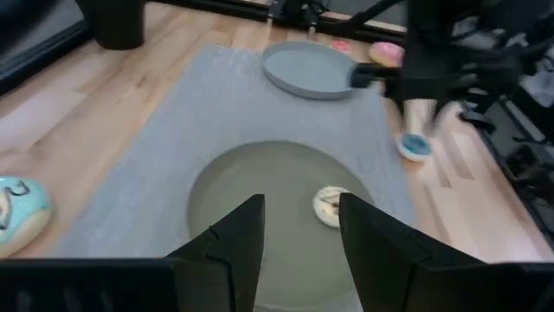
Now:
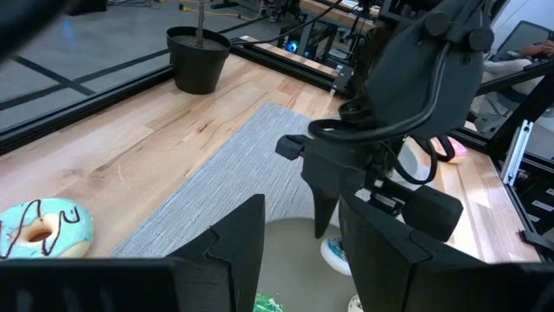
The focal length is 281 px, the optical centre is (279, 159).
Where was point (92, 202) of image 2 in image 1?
[38, 175]
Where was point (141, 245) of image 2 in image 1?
[106, 202]
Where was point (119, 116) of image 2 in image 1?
[41, 88]
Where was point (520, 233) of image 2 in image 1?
[459, 115]
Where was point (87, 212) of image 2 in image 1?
[37, 184]
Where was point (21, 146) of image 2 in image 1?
out of view
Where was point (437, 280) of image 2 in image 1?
on the gripper
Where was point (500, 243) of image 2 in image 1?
[444, 127]
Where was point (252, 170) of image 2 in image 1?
[203, 111]
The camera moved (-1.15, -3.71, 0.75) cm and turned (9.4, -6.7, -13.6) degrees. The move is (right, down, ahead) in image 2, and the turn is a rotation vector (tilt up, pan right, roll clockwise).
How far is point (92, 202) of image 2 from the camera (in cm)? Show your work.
In image 1: (38, 175)
Lens distortion: small
Without the rotation = (38, 175) rotated by (-9.4, 6.7, 13.6) degrees = (86, 169)
Disparity in y = 169 - 202 = -33 px
Pixels from centre = 169 - 159 = 10 px
Depth = (focal length * move down - pixels from centre * move ahead) / disparity = (281 * (-3.71) - 10 * 0.75) / (-33) = (-1042.51 - 7.5) / (-33) = -1050.01 / (-33) = 31.8 cm
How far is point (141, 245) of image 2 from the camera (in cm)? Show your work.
In image 1: (106, 202)
Lens distortion: small
Without the rotation = (106, 202) rotated by (-9.4, 6.7, 13.6) degrees = (134, 209)
Disparity in y = 209 - 245 = -36 px
Pixels from centre = 209 - 159 = 50 px
Depth = (focal length * move down - pixels from centre * move ahead) / disparity = (281 * (-3.71) - 50 * 0.75) / (-36) = (-1042.51 - 37.5) / (-36) = -1080.01 / (-36) = 30.0 cm
